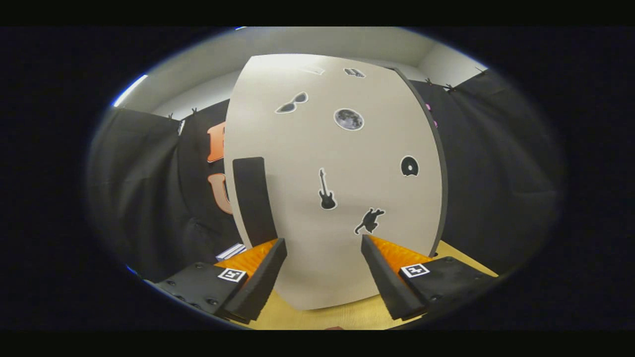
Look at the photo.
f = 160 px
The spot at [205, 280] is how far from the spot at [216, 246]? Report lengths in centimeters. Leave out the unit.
106.3
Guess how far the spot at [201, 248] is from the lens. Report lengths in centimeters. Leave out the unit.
78.1
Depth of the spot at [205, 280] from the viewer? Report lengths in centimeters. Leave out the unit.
5.6
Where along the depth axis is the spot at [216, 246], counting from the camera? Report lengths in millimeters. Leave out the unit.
825
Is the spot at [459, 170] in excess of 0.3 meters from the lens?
yep
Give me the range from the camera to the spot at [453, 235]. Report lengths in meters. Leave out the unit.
0.723
